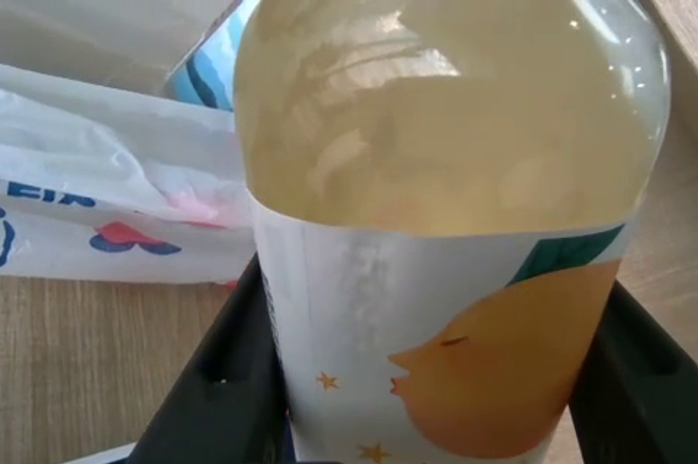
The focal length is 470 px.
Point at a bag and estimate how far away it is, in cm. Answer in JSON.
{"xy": [77, 176], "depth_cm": 14.2}
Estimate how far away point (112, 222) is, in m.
0.164
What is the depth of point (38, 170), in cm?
13.5
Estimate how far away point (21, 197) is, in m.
0.141
